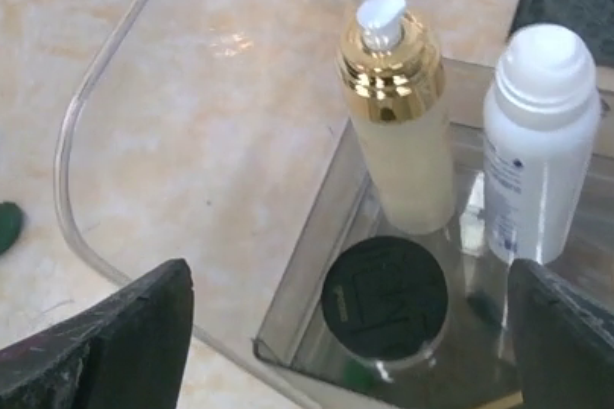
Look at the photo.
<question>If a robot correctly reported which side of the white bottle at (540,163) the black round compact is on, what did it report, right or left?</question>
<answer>left</answer>
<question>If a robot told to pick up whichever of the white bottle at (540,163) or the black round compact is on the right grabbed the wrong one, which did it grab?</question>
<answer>the black round compact</answer>
